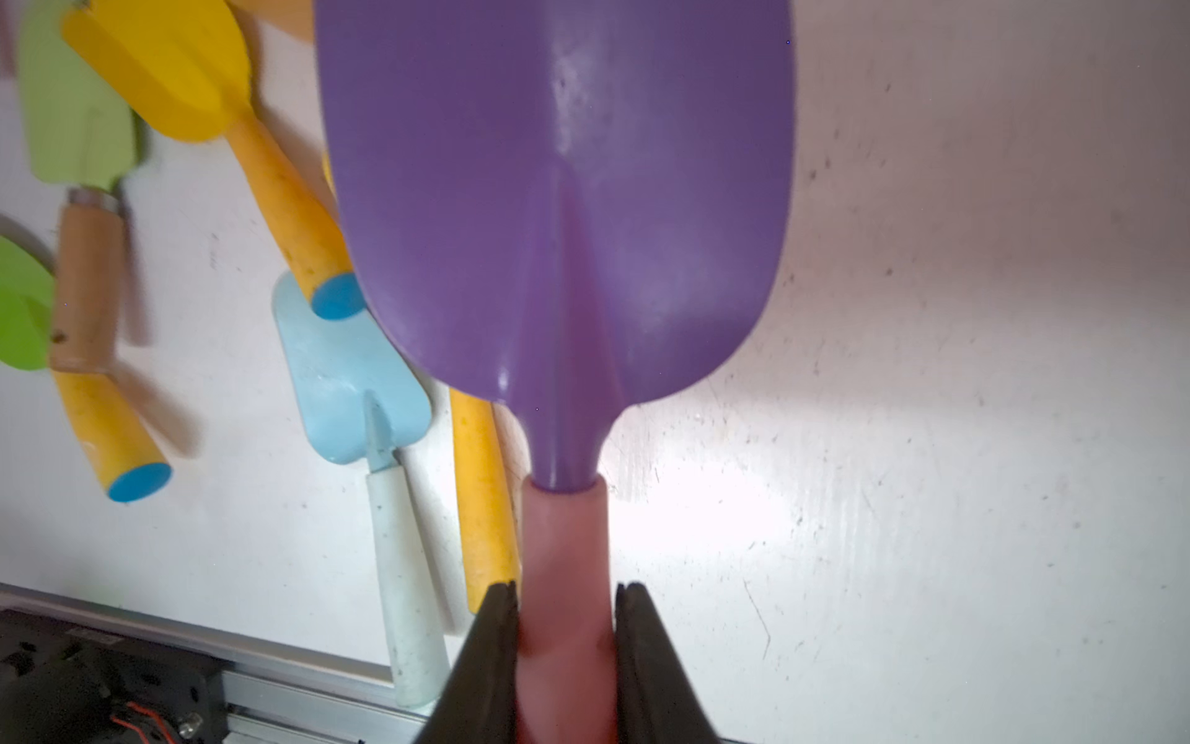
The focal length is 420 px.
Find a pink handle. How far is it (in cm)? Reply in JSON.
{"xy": [568, 642], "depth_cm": 7.9}
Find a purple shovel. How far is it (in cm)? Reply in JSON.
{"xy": [564, 143], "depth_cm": 7.0}
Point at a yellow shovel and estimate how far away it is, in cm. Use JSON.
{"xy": [167, 53], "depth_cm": 19.8}
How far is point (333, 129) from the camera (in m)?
0.07
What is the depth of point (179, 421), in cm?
24.0
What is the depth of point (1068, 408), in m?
0.15
